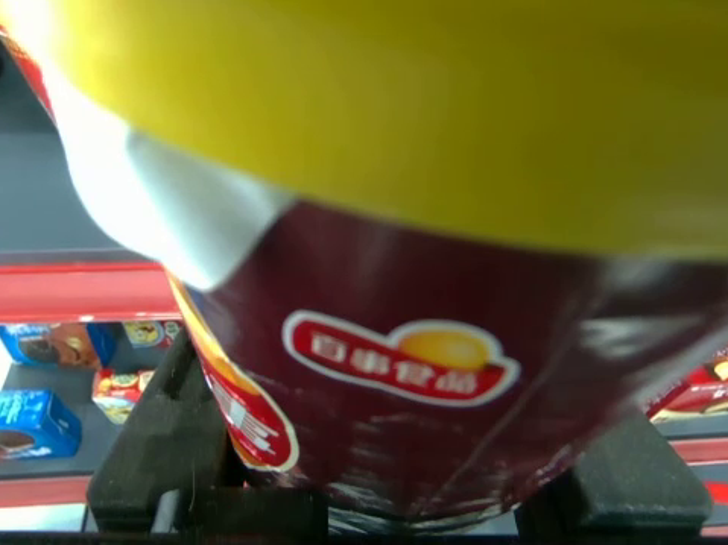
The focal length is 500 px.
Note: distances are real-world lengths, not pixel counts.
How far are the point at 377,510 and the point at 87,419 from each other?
0.663 meters

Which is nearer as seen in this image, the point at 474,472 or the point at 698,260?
the point at 698,260

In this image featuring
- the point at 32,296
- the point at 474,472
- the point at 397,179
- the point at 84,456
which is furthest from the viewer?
the point at 84,456

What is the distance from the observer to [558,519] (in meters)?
0.074

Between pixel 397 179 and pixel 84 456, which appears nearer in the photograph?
pixel 397 179

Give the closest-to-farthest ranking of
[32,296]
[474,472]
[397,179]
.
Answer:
[397,179] < [474,472] < [32,296]

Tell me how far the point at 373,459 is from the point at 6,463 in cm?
71.0

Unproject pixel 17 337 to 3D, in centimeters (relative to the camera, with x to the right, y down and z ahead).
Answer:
(-45.0, 8.5, 61.0)

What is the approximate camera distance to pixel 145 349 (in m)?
0.638

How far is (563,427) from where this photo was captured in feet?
0.178

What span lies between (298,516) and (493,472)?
0.086ft

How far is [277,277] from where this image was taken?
0.040 meters

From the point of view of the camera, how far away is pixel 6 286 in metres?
0.282

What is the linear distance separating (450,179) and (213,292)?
23 millimetres

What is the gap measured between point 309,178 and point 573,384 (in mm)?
32

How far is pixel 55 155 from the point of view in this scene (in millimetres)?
349

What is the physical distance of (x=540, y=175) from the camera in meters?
0.035

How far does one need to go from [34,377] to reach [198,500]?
707 millimetres

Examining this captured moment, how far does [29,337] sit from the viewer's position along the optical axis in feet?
1.995

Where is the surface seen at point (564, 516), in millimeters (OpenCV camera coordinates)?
(29, 35, 73)

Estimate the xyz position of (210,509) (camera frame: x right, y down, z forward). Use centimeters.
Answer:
(-2.1, 3.2, 6.5)

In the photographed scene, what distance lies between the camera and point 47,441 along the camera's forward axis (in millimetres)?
558

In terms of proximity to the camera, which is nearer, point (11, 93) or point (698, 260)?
point (698, 260)
